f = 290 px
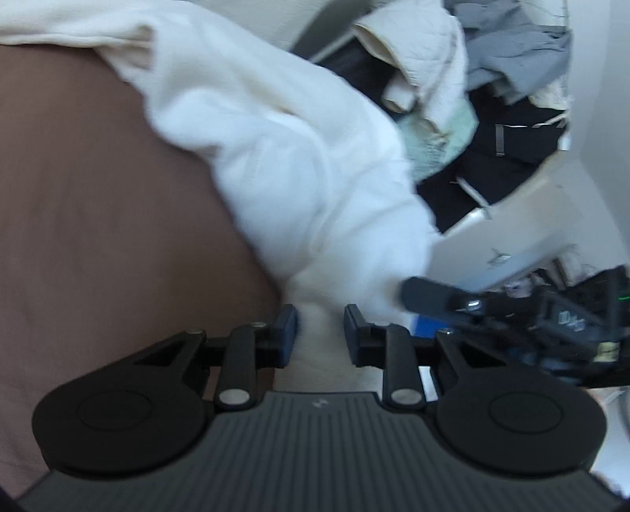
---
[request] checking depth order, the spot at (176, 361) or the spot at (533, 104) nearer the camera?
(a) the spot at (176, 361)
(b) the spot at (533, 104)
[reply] (a)
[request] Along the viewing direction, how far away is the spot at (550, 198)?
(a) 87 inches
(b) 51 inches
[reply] (a)
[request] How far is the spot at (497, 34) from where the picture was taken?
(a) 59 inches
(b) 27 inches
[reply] (b)
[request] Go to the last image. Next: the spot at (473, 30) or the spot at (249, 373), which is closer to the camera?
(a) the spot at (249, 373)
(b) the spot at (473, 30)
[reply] (a)
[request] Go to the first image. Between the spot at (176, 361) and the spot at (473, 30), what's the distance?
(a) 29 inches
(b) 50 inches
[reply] (b)
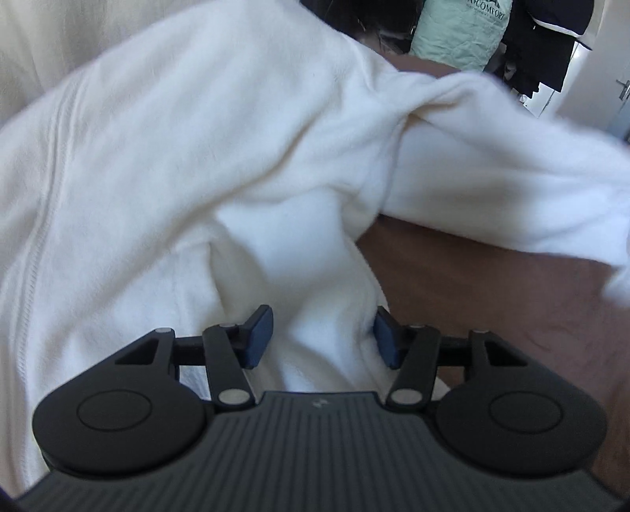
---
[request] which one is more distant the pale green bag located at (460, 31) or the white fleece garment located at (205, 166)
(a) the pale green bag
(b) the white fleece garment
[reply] (a)
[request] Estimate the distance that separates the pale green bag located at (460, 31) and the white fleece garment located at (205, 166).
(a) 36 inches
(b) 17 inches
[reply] (a)
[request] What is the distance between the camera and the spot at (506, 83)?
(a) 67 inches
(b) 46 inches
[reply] (b)
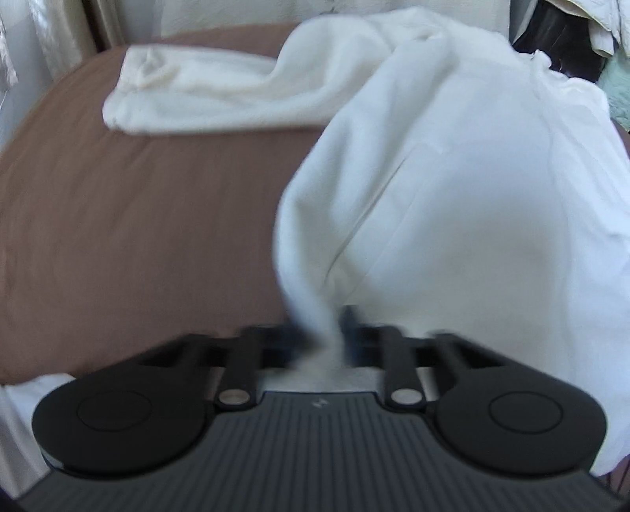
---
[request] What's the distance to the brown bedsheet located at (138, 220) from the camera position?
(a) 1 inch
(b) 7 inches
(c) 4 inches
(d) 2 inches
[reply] (b)
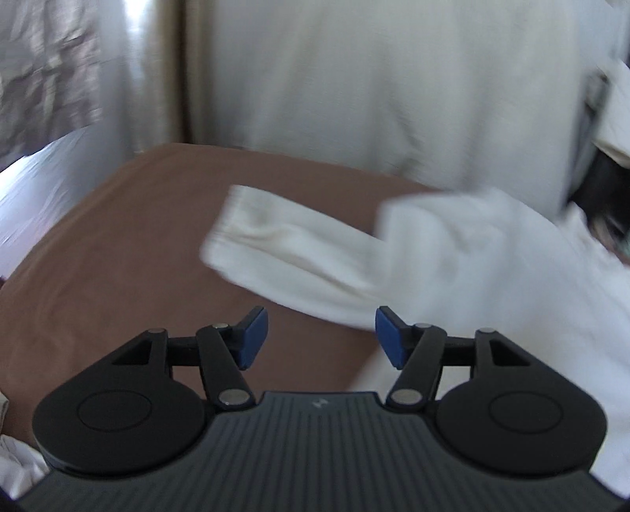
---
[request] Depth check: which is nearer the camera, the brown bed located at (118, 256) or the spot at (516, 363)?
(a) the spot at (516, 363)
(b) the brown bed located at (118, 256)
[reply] (a)
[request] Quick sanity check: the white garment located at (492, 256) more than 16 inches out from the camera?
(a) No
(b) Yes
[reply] (a)
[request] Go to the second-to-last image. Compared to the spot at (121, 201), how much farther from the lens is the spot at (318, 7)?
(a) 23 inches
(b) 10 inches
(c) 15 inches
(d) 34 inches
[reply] (b)
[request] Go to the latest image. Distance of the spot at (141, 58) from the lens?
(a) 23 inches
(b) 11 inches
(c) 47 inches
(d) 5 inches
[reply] (a)
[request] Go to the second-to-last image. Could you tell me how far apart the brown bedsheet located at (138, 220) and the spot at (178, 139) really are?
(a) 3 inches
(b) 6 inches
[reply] (a)
